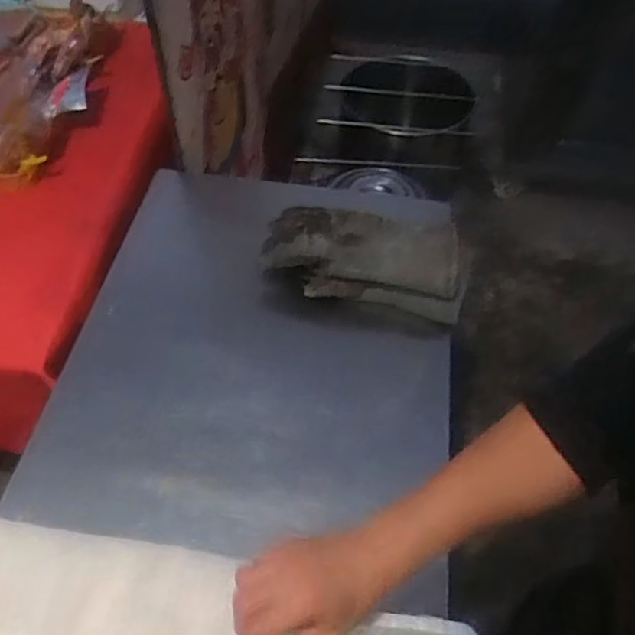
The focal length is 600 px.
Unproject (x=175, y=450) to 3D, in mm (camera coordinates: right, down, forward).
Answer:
(-203, 190, 852)

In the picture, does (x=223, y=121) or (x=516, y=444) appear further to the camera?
(x=223, y=121)

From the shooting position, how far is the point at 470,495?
533 mm

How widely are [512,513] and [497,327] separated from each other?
1632 mm

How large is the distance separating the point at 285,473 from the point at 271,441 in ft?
0.181

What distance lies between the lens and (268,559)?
1.772ft

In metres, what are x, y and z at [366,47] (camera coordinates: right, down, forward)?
(0.213, -1.164, 2.573)

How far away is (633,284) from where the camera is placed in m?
2.304

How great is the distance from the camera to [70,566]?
0.621 meters

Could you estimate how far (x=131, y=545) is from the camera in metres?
0.635

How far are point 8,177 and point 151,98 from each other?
34.9cm

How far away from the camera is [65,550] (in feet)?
2.069

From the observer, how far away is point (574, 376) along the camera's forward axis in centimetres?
196.1

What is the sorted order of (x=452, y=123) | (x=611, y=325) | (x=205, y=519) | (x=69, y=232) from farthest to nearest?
(x=611, y=325), (x=452, y=123), (x=69, y=232), (x=205, y=519)

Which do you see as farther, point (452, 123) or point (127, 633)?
point (452, 123)

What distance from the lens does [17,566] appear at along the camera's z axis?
0.617 metres

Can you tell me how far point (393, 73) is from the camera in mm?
2160

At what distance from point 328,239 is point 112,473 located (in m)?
0.484

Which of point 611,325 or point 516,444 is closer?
point 516,444

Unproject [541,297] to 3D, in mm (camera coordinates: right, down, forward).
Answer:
(828, -72, 2203)

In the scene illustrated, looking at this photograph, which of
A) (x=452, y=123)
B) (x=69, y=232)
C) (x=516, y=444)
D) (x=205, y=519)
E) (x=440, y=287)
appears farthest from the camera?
(x=452, y=123)

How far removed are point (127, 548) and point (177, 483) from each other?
0.195 metres

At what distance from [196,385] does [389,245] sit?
39.7 centimetres
